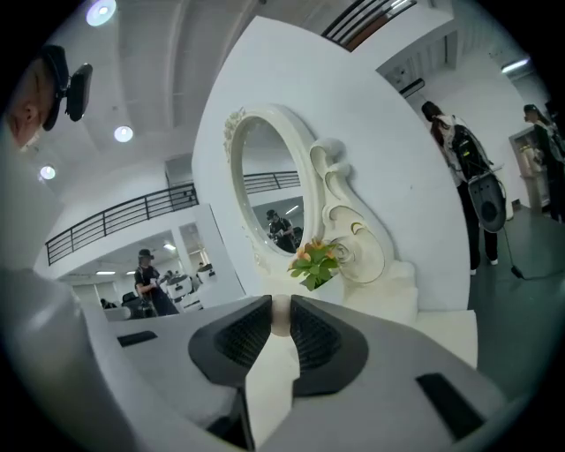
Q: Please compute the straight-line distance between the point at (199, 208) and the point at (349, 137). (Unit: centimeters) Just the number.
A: 203.4
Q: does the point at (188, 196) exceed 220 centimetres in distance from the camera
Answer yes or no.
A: Yes
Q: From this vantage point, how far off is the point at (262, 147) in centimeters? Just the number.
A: 46.0
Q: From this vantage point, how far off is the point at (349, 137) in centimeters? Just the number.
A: 22.5
